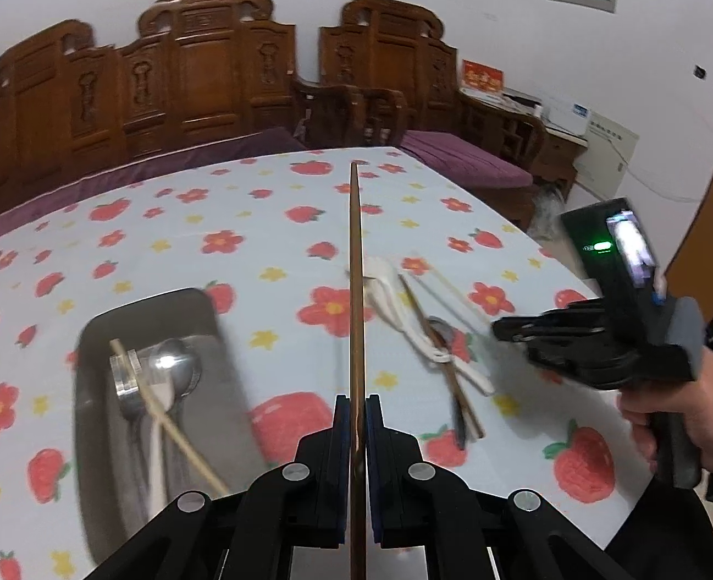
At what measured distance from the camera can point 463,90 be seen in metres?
1.438

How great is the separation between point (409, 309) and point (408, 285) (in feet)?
0.123

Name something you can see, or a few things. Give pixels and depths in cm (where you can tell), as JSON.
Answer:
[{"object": "grey metal tray", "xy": [100, 333], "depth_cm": 22.0}, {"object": "dark brown chopstick", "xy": [355, 300]}, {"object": "metal spoon", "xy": [173, 374], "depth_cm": 23.1}, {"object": "pale chopstick", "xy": [166, 421], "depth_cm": 19.9}, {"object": "white ceramic spoon", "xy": [386, 289], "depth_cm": 33.4}, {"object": "strawberry-print tablecloth", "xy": [259, 234], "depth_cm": 42.0}]

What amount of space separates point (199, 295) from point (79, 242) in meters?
0.337

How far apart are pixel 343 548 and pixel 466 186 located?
104.4 cm

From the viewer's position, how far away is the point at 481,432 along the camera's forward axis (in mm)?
234

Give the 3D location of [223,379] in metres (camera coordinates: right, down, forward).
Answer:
(-0.108, 0.071, 0.252)

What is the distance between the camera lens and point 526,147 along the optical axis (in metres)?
1.173

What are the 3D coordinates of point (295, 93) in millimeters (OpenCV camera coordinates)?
(-233, -764, 1139)

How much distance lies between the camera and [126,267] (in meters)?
0.349

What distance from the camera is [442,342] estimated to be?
0.297 metres

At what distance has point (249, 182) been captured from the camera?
0.546 m

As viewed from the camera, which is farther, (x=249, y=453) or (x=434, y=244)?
(x=434, y=244)

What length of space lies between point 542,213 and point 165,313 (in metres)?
1.784

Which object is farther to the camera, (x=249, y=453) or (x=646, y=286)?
(x=249, y=453)

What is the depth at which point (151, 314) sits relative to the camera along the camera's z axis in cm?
24.6

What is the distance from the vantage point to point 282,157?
2.149 feet

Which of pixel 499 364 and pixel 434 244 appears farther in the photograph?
pixel 434 244
